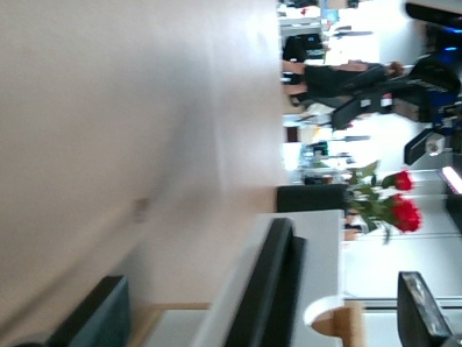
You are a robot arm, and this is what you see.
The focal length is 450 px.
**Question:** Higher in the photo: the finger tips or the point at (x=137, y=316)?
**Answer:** The finger tips are higher in the photo.

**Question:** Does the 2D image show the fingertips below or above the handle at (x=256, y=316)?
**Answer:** The fingertips appear above the handle at (x=256, y=316) in the 2D image.

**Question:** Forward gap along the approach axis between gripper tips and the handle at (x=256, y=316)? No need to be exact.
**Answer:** 0.04 metres in the pointing direction.

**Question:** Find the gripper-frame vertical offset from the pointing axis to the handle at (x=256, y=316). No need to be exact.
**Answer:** Jog 0.04 metres down.

